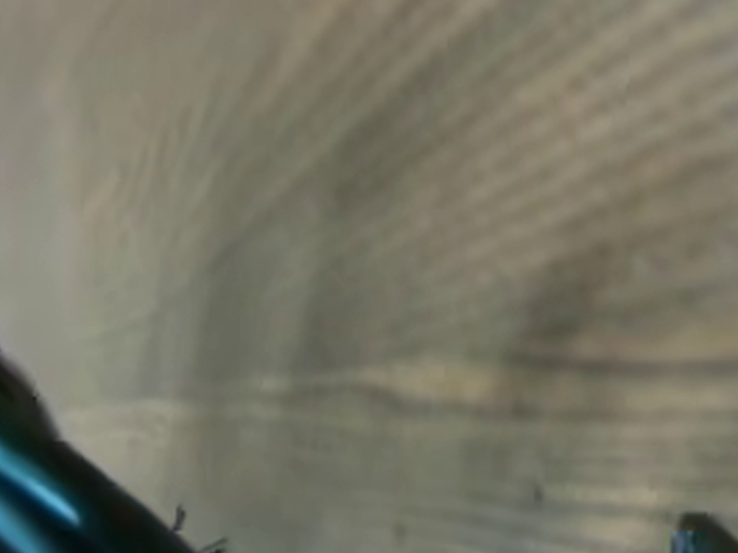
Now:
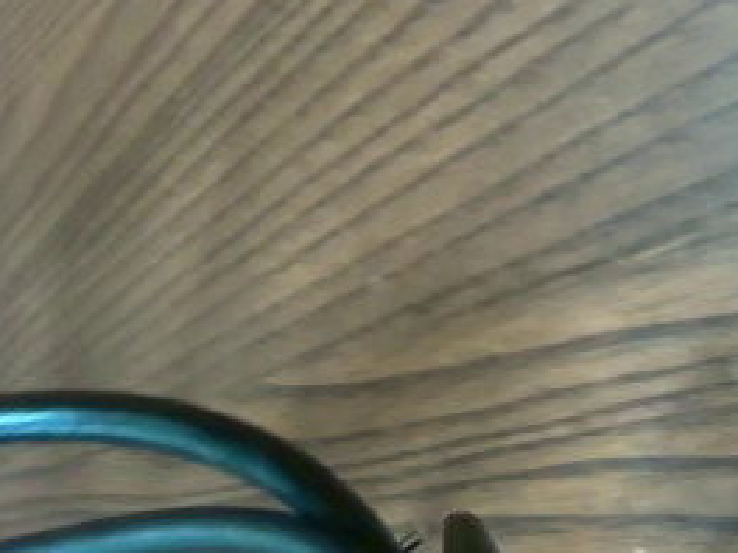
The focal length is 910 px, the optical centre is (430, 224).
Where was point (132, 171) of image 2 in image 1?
[391, 125]
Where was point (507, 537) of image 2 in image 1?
out of view
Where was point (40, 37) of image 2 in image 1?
out of view
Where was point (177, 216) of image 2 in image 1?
[433, 173]
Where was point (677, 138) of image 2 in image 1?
out of view
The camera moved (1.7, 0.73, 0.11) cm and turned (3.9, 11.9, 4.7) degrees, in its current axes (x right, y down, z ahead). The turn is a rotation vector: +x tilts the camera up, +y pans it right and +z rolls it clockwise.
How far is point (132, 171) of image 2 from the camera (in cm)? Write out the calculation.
Same point in image 1: (391, 125)
Lens distortion: small
Corrected for the turn = (391, 125) rotated by (-3.9, -11.9, -4.7) degrees = (192, 197)
Disparity in x = 192 - 132 = 60 px
Pixels from centre = 192 - 430 = -238 px
Depth = (focal length · move right - pixels from centre · move ahead) / disparity = (910 · 1.7 - (-238) · 0.11) / 60 = (1547 - (-26.18)) / 60 = 1573.18 / 60 = 26.2 cm
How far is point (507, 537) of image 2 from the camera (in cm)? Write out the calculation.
Same point in image 1: out of view, so can't triangulate
Estimated depth ≈ 17.6 cm
